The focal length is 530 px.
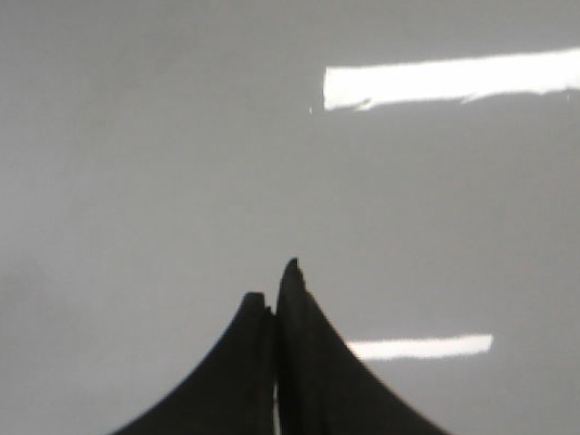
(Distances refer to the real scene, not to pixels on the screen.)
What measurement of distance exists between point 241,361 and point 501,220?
0.425 metres

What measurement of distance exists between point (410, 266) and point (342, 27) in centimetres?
22.6

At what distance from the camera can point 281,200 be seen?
47.2 centimetres

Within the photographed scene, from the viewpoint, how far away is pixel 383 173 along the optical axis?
0.474m

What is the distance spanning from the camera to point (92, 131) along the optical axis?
18.95 inches

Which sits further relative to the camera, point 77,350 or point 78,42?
point 78,42

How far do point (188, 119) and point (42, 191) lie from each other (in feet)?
0.472

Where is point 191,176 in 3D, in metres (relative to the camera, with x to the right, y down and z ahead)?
(-0.089, -0.037, 0.476)

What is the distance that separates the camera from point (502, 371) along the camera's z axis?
45.1 cm

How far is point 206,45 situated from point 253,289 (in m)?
0.229

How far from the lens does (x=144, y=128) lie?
0.482 meters

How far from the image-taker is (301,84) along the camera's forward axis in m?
0.485

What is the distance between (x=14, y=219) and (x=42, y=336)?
106 millimetres

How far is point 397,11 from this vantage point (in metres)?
0.490

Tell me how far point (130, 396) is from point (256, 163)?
0.730 feet

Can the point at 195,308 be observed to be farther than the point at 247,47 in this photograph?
No

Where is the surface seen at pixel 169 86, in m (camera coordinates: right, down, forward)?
(-0.111, -0.121, 0.487)

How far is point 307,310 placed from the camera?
0.342 ft

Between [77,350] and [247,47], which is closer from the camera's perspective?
[77,350]

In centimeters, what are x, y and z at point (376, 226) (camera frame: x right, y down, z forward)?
(7.6, 0.8, 46.9)

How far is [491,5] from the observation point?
489 millimetres
